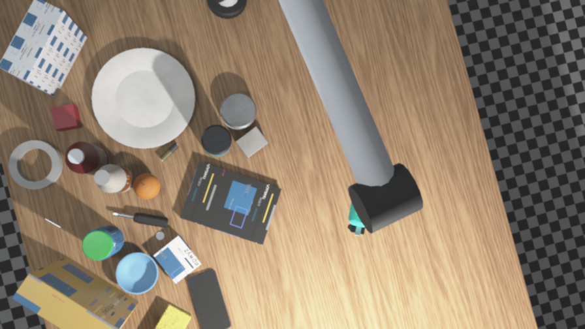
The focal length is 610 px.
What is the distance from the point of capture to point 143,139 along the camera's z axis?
1421mm

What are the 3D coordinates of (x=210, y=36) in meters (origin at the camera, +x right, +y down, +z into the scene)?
(-0.195, -0.304, 1.463)

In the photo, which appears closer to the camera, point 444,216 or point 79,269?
point 79,269

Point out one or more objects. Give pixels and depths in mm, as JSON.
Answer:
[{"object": "box", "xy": [177, 259], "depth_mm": 1404}, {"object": "bottle", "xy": [85, 158], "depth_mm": 1266}, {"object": "battery", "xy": [169, 151], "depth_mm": 1425}]

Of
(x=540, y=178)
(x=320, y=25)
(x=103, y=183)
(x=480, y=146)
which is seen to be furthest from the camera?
(x=540, y=178)

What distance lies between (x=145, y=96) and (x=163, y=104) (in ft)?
0.148

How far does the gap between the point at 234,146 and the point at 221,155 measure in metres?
0.075

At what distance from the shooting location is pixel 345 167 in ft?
4.881

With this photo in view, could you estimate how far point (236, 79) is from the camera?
4.808 ft

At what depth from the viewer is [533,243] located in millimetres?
2376

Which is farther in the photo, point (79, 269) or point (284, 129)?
point (284, 129)

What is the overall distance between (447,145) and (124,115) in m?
0.783

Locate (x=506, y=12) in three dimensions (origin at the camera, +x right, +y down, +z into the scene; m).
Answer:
(0.838, -0.597, 2.405)

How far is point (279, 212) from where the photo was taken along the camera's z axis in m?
1.464

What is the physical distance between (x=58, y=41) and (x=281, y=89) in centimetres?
50.7

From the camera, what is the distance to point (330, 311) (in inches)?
57.80

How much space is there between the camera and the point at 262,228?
1.438 meters

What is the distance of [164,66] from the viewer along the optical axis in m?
1.436
